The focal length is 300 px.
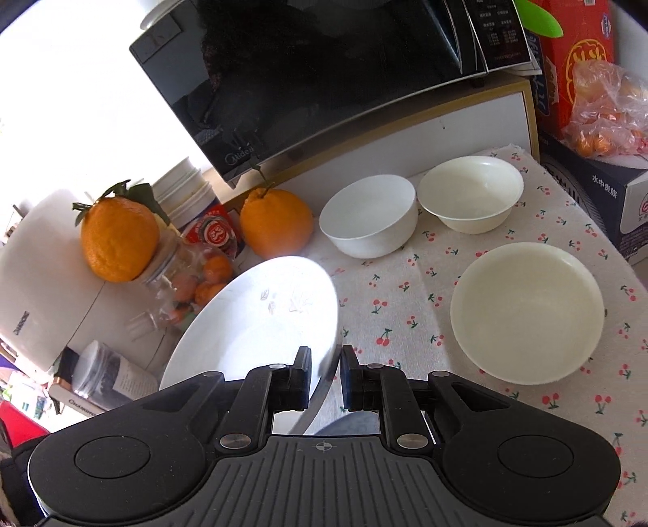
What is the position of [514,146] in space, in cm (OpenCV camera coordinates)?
(26.2, -18.4, 33.0)

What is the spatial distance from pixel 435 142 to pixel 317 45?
0.707 ft

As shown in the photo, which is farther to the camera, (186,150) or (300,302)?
(186,150)

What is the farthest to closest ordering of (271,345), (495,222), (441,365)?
(495,222) → (441,365) → (271,345)

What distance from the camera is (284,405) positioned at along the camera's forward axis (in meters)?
0.093

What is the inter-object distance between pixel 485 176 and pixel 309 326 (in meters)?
0.267

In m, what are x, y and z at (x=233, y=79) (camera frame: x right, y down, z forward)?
(-0.105, -0.230, 0.280)

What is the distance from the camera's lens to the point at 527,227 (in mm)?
257

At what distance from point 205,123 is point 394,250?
271 mm

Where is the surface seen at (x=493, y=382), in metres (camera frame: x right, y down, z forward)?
(0.125, 0.075, 0.189)

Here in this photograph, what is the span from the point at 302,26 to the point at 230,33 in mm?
81

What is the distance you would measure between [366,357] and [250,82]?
1.048 ft

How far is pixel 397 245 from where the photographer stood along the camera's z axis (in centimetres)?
30.7

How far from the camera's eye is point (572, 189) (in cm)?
44.8

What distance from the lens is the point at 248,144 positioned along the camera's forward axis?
13.32 inches

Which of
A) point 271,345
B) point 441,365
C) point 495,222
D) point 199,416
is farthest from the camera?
point 495,222

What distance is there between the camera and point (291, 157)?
0.427 m

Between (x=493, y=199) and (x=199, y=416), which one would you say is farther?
(x=493, y=199)

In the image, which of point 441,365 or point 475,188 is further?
point 475,188

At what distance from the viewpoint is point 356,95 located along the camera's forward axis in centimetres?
30.3

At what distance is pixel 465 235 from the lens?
29.0 centimetres

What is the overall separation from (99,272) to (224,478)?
0.323m

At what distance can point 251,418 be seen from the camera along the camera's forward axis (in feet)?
0.211
